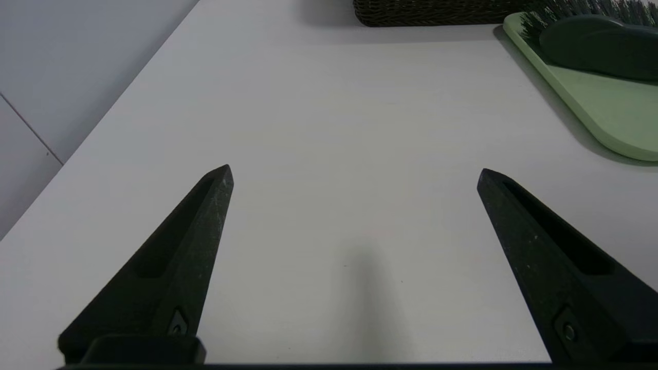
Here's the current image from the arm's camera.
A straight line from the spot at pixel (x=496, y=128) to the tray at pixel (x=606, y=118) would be 93 mm long.
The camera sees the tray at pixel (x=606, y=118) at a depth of 275 mm.
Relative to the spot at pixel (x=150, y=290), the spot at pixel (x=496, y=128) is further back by 206 mm.
